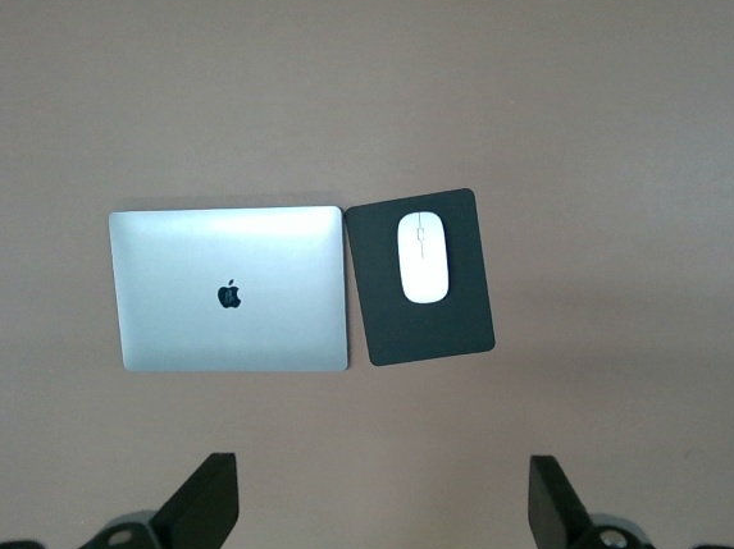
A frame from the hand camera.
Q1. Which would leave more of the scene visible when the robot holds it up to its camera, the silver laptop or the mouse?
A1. The mouse.

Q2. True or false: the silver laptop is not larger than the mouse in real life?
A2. False.

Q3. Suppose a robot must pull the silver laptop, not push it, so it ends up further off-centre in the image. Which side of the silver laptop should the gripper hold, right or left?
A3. Left.

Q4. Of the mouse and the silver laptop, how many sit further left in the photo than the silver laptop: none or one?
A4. None.

